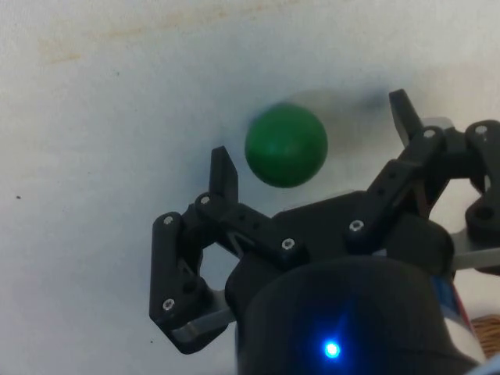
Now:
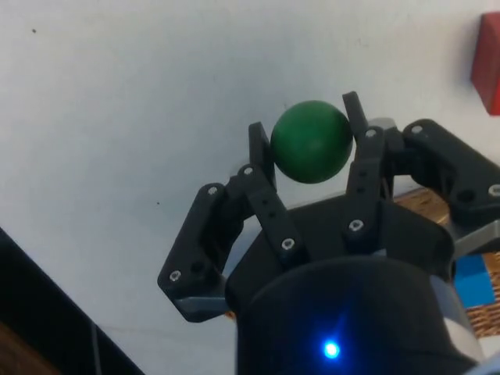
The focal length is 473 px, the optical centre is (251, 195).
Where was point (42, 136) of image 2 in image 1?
[27, 286]
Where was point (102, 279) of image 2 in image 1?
out of view
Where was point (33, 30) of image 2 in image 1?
[18, 198]
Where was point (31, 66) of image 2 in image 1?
[16, 228]
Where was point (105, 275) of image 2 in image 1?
out of view
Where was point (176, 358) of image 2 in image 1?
out of view
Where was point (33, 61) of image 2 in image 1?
[18, 223]
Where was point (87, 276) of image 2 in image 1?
out of view
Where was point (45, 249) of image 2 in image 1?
out of view
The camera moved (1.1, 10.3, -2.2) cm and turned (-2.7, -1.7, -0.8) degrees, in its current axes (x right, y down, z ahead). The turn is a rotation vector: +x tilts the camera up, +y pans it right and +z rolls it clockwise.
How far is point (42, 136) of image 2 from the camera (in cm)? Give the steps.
Same point in image 1: (27, 286)
Lens distortion: small
Corrected for the turn = (27, 286) rotated by (2.7, 1.7, 0.8) degrees = (45, 259)
Disparity in y = 259 − 136 = 123 px
Pixels from centre = 259 − 195 = 64 px
Depth = (focal length × move down − pixels from centre × move ahead) ÷ disparity = (473 × 10.3 − 64 × (-2.2)) ÷ 123 = (4871.9 − (-140.8)) ÷ 123 = 5012.7 ÷ 123 = 40.8 cm
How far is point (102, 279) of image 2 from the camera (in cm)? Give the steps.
Same point in image 1: out of view, so can't triangulate
Depth ≈ 55.9 cm
